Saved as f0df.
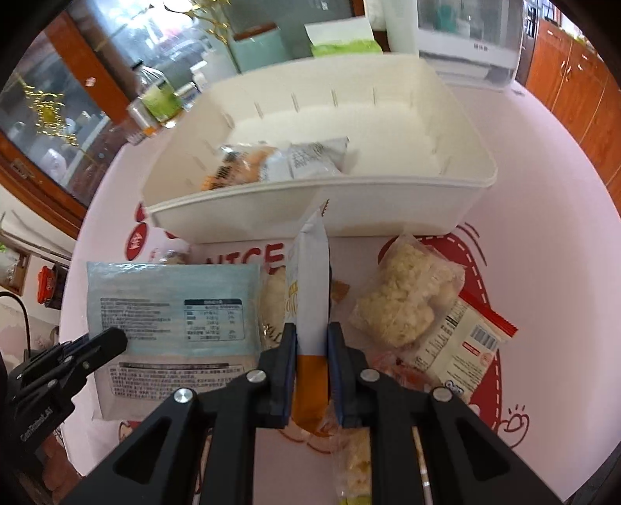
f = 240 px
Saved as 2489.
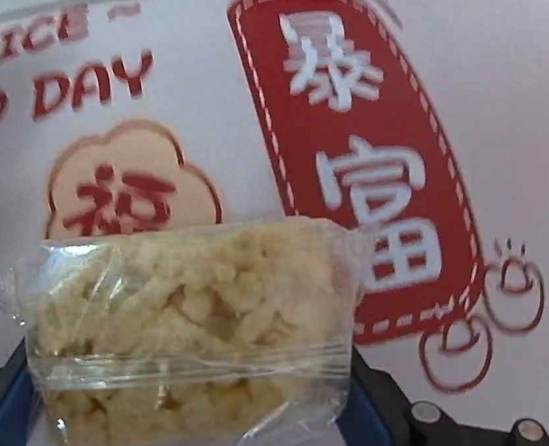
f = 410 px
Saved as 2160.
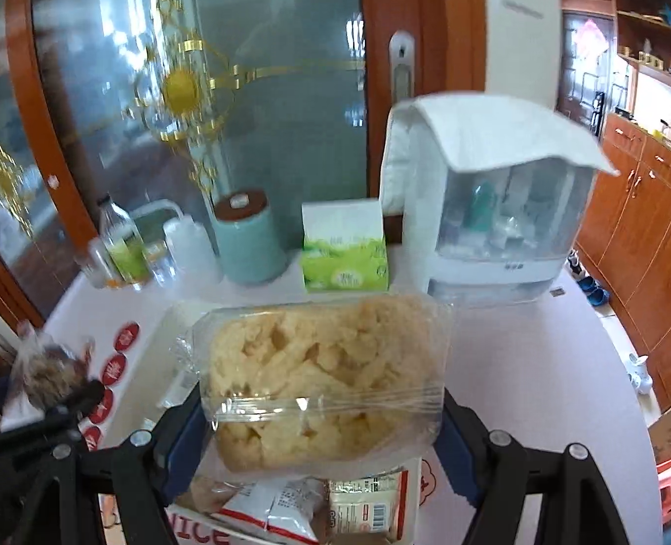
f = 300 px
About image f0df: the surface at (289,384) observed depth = 7.3 cm
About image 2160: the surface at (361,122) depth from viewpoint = 44.9 cm
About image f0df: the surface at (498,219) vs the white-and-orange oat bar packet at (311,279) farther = the surface at (498,219)
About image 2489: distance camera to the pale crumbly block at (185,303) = 9.2 cm
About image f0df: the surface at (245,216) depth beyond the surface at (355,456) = 7.0 cm
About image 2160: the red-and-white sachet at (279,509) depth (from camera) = 18.1 cm
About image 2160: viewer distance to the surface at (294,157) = 48.5 cm
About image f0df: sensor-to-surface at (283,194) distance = 15.7 cm
